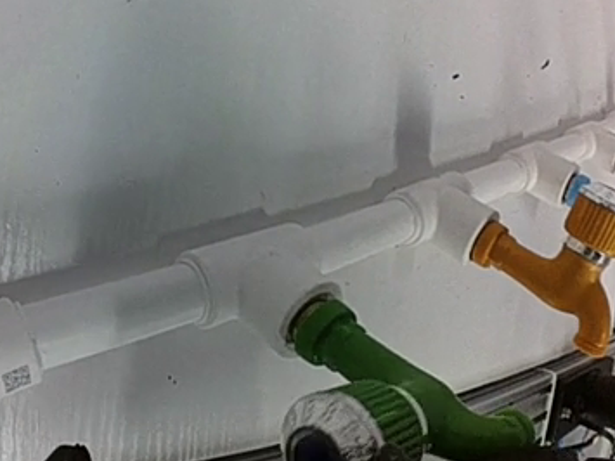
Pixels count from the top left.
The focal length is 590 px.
Prompt: Need to know if point [350, 370] is further from the camera than point [245, 194]. Return a boolean.
Response: false

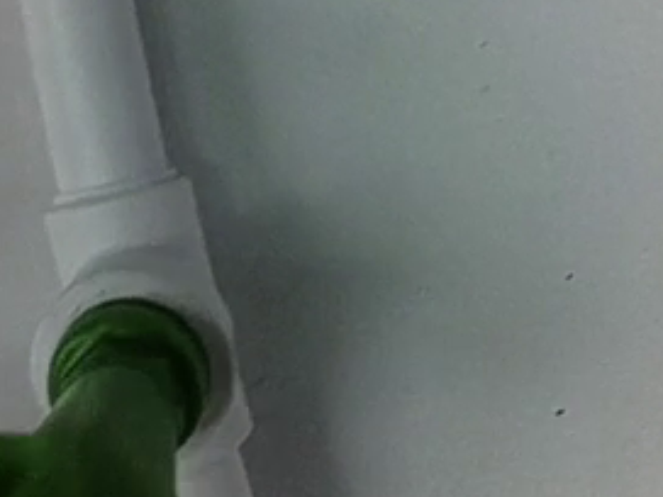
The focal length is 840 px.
Prompt: Need to know if point [288, 3] is further from the camera than point [530, 74]. Return a boolean.
Response: false

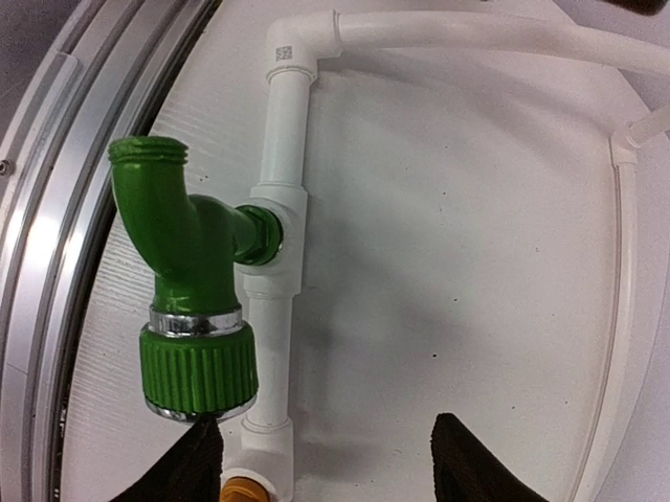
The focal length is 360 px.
Prompt: Need to know if point [196, 392] is further from the camera than point [609, 282]. Return a boolean.
Response: false

